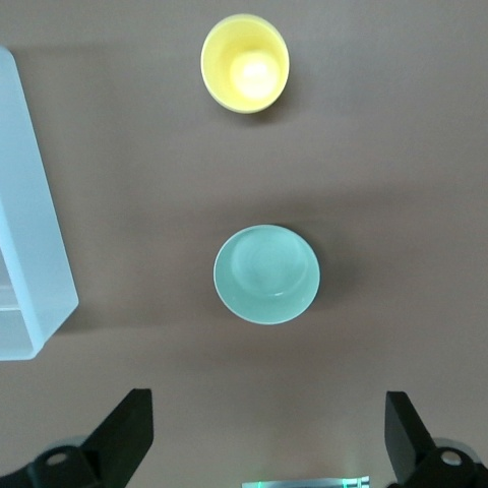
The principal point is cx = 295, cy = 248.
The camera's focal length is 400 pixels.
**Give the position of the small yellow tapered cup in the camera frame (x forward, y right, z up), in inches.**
[16.0, -2.1, 7.7]

